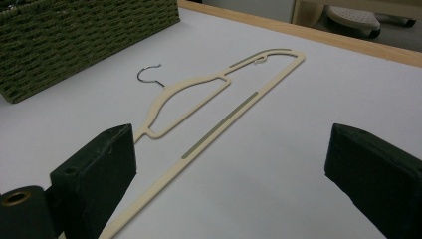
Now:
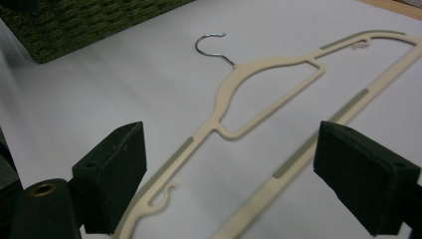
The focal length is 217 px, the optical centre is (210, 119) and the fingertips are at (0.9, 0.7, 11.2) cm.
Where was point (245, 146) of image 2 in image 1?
[166, 141]
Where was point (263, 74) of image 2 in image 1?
[185, 90]
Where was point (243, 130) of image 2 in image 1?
[166, 131]
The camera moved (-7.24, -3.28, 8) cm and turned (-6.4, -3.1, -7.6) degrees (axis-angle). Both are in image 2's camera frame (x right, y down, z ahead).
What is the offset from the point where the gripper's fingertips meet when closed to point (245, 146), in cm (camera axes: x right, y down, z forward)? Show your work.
In image 1: (166, 141)
Lens distortion: small
Without the rotation = (166, 141) rotated by (6.4, 3.1, 7.6) degrees = (177, 112)
Shift in x = 177 - 245 = -68 px
Pixels from centre = 177 - 210 = -33 px
Depth = (focal length * move right - pixels from centre * move ahead) / shift = (217 * (-7.24) - (-33) * 8) / (-68) = (-1571.08 - (-264)) / (-68) = -1307.08 / (-68) = 19.2 cm
Right of the camera = (x - centre x) * depth / focal length = (245 - 210) * 19.2 / 217 = 3.1 cm
Down from the camera = (y - centre y) * depth / focal length = (146 - 119) * 19.2 / 217 = 2.4 cm
Offset = (right, down, depth) - fingertips = (3.1, 2.4, 19.2) - (0.9, 0.7, 11.2) = (2.2, 1.7, 8.0) cm
Between the fingers? no
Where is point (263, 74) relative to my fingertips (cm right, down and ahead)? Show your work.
In image 1: (185, 90)
Lens distortion: small
Without the rotation = (185, 90) rotated by (6.4, 3.1, 7.6) degrees = (202, 63)
Shift in x = 202 - 263 = -61 px
Pixels from centre = 202 - 210 = -8 px
Depth = (focal length * move right - pixels from centre * move ahead) / shift = (217 * (-7.24) - (-8) * 8) / (-61) = (-1571.08 - (-64)) / (-61) = -1507.08 / (-61) = 24.7 cm
Right of the camera = (x - centre x) * depth / focal length = (263 - 210) * 24.7 / 217 = 6.0 cm
Down from the camera = (y - centre y) * depth / focal length = (74 - 119) * 24.7 / 217 = -5.1 cm
Offset = (right, down, depth) - fingertips = (6.0, -5.1, 24.7) - (0.9, 0.7, 11.2) = (5.1, -5.8, 13.5) cm
Between the fingers? no
